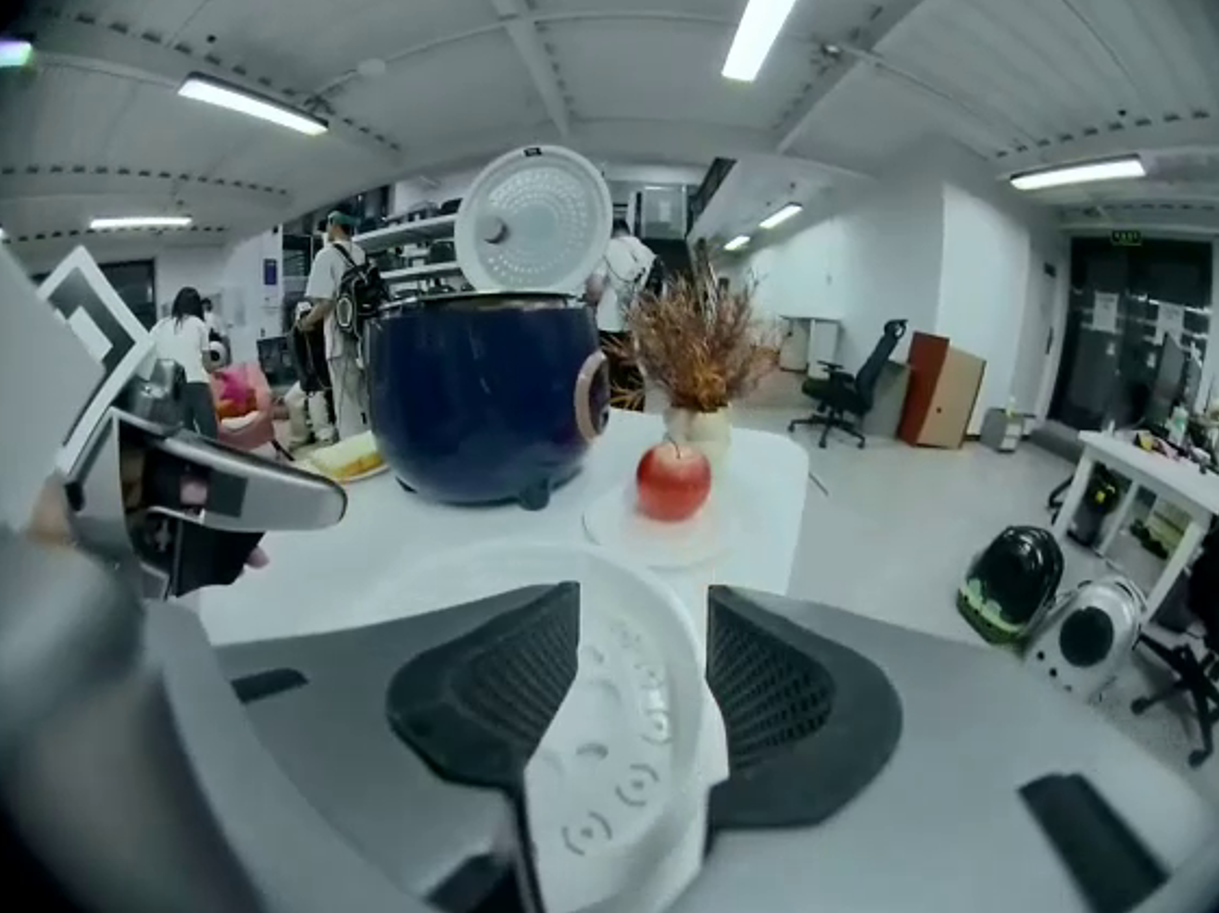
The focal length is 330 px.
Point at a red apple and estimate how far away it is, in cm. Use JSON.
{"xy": [672, 474], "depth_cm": 30.7}
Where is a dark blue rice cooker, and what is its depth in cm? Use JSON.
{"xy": [487, 385], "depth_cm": 27.2}
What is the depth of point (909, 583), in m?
1.161
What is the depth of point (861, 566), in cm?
128.9
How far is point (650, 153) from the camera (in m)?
2.643
